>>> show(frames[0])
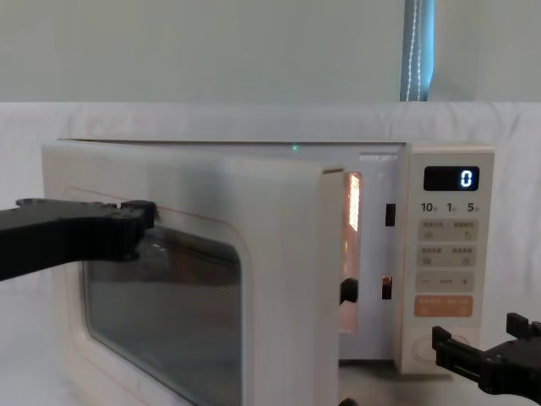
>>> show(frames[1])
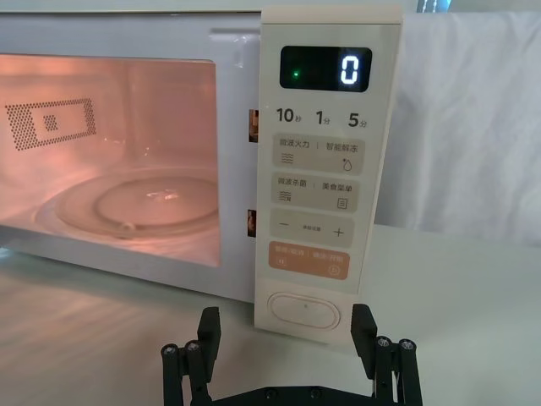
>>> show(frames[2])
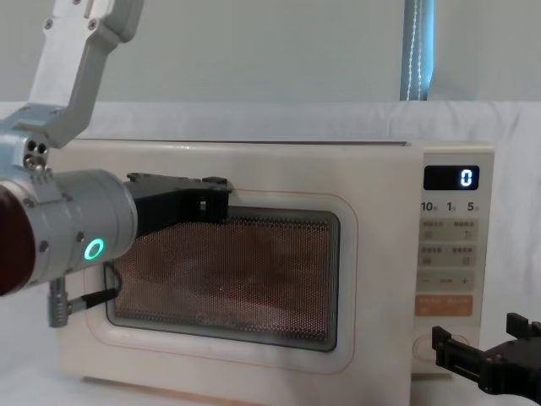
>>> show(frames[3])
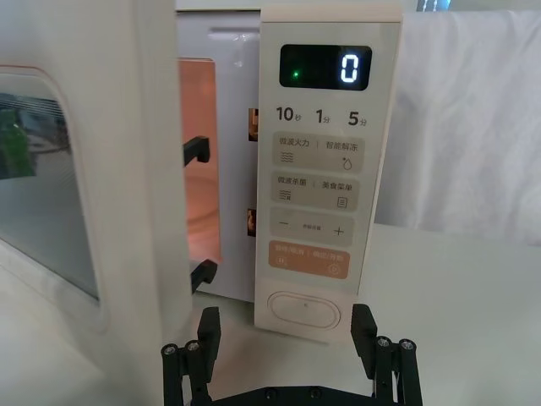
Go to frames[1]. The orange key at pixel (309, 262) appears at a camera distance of 0.244 metres.
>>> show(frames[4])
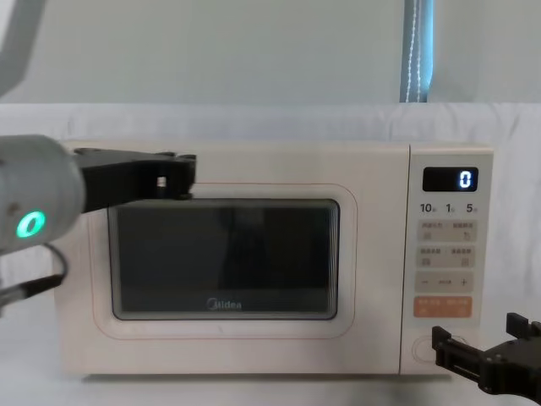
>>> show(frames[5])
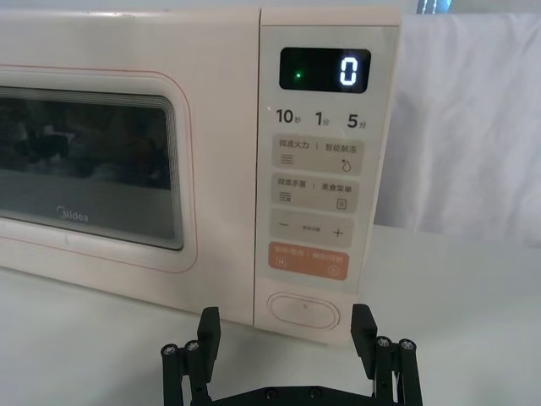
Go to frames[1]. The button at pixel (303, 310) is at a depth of 0.262 metres.
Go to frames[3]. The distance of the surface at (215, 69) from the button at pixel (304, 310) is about 0.188 metres.
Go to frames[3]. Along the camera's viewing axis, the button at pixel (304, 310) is 0.261 metres out.
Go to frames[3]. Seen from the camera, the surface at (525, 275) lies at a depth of 0.399 metres.
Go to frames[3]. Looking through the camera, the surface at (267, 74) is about 0.204 metres away.
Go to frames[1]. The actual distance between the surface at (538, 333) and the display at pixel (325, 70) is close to 0.320 metres.
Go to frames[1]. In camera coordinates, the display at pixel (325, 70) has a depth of 0.195 metres.
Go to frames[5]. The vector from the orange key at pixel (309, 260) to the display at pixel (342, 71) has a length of 0.129 metres.
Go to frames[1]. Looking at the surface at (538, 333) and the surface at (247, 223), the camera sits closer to the surface at (247, 223).
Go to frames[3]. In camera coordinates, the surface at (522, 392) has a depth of 0.252 metres.
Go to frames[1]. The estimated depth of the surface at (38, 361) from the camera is 0.258 metres.
